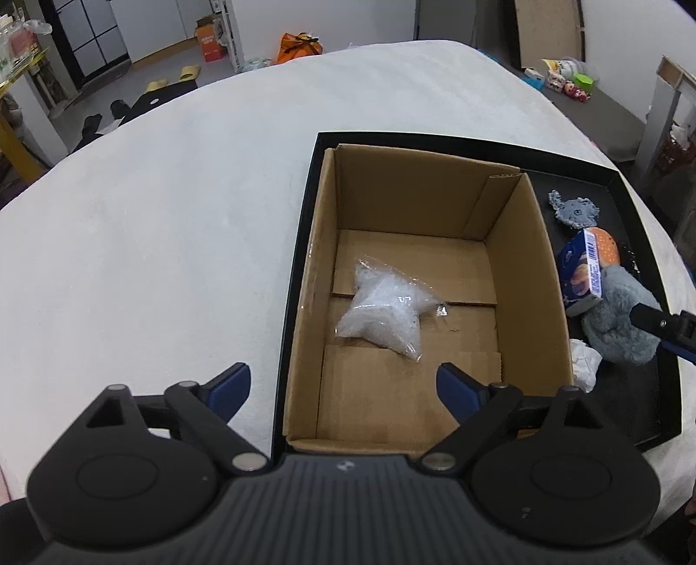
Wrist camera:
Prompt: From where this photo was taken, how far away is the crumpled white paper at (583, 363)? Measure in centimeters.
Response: 20.8

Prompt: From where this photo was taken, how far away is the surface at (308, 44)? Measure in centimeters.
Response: 106.4

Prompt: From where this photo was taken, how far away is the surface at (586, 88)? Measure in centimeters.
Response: 52.5

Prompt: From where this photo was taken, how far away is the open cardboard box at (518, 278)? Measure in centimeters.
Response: 21.5

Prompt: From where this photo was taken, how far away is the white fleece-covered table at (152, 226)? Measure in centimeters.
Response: 33.1

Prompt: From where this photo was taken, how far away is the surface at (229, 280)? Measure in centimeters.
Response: 29.0

